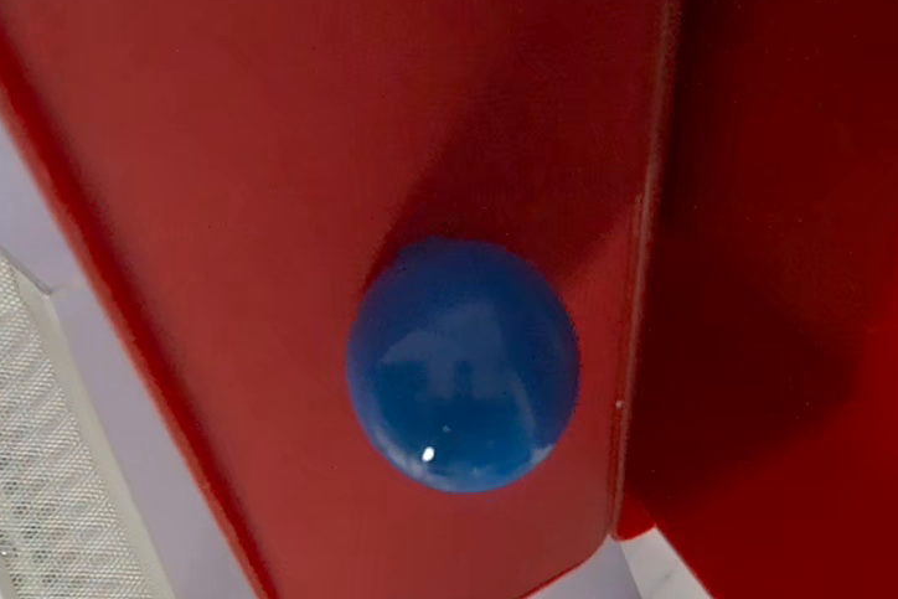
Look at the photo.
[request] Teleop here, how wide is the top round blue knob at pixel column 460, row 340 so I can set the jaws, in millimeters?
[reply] 30 mm
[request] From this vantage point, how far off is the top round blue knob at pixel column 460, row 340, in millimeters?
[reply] 104 mm
